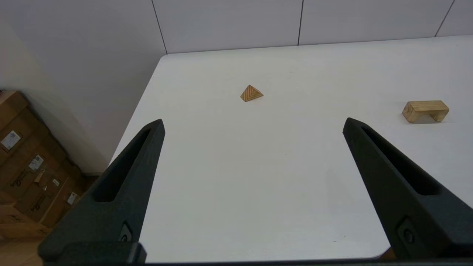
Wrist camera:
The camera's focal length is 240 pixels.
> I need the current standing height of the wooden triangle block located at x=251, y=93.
18 mm
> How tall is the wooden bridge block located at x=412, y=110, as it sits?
32 mm
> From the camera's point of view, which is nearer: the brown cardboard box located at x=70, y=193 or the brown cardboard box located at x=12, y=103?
the brown cardboard box located at x=12, y=103
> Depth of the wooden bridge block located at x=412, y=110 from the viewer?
437 mm
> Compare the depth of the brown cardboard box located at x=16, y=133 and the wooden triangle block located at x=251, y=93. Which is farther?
the brown cardboard box
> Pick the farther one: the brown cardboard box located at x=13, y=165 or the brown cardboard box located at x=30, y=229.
the brown cardboard box located at x=30, y=229
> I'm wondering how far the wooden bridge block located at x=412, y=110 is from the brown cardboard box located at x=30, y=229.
1417 mm
